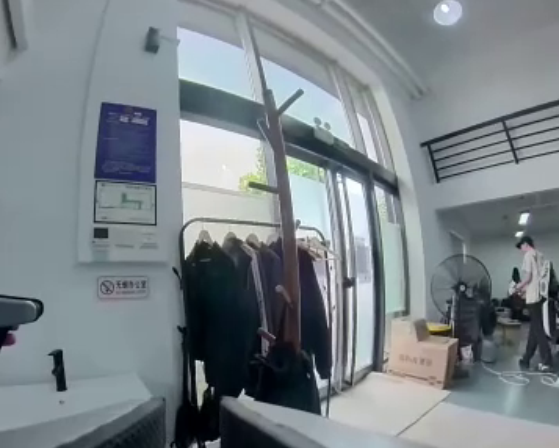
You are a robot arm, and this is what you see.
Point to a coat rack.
(287, 229)
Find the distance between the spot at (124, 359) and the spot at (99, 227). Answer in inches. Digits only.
24.5
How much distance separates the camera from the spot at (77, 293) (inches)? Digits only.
28.2
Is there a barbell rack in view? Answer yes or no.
no
